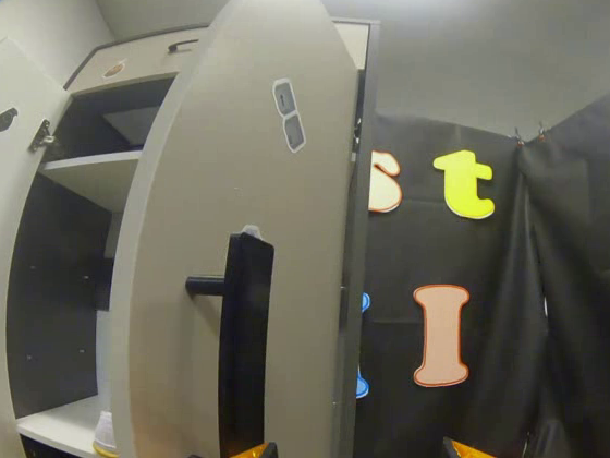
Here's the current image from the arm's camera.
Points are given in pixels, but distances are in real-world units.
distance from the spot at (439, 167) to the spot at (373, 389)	801 mm
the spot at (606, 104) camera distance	651 mm
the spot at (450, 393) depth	790 mm
